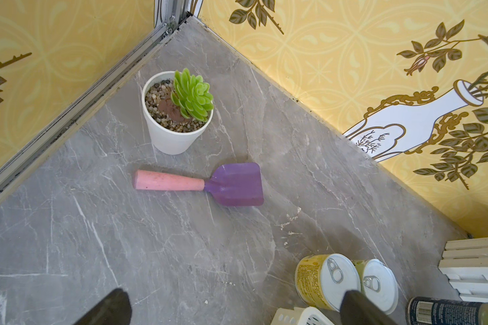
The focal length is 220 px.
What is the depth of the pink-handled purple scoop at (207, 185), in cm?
34.6
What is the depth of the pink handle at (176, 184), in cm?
31.7
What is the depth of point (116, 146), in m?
0.33
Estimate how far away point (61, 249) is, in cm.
27.0
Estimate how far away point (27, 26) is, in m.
0.24
